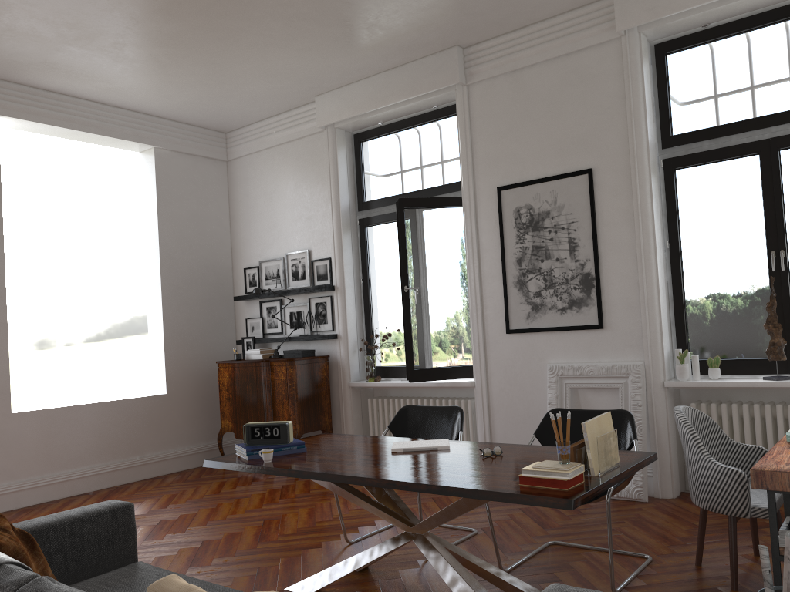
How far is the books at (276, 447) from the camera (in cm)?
399.1
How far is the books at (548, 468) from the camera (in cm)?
281.5
